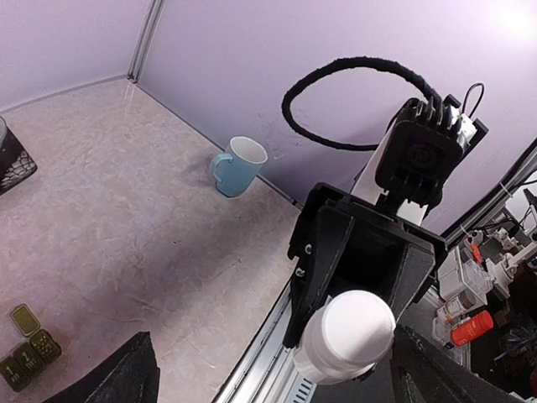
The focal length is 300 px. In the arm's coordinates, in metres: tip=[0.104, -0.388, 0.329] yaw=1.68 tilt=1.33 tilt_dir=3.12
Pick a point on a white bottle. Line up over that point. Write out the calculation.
White bottle: at (347, 336)
Going straight down, the gripper lands: below the picture
Gap right in the picture ≈ 0.023 m
Gap up in the picture ≈ 0.002 m
Picture right, in the arm's axes = (cos(yaw), sin(yaw)) = (cos(1.68), sin(1.68)) = (-0.109, 0.994)
Picture up, in the arm's axes = (-sin(yaw), cos(yaw)) = (-0.994, -0.109)
Move = gap right * picture right + gap up * picture up = 0.023 * (-0.109, 0.994) + 0.002 * (-0.994, -0.109) = (-0.004, 0.023) m
Target = tip + move = (0.104, -0.388) + (-0.004, 0.023) = (0.100, -0.365) m
Length of the move = sqrt((-0.004)^2 + 0.023^2) = 0.023 m
Lined up before the move (within 0.02 m)? 0.023 >= 0.02, so no
